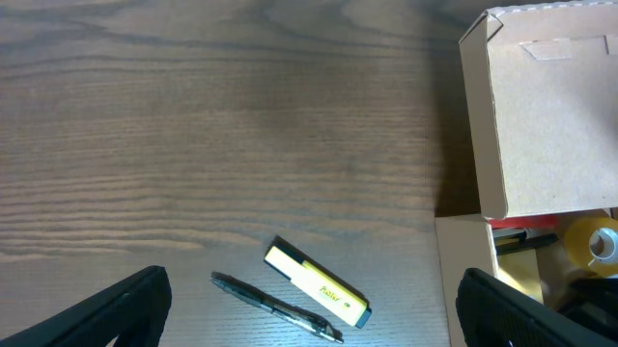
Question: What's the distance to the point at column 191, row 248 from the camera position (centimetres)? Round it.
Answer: 32 cm

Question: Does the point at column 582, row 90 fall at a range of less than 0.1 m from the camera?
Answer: No

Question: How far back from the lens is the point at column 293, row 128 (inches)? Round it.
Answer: 13 in

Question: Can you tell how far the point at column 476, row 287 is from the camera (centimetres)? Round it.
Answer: 9 cm

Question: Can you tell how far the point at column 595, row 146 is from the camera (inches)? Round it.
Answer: 9 in

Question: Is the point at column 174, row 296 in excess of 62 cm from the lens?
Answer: No

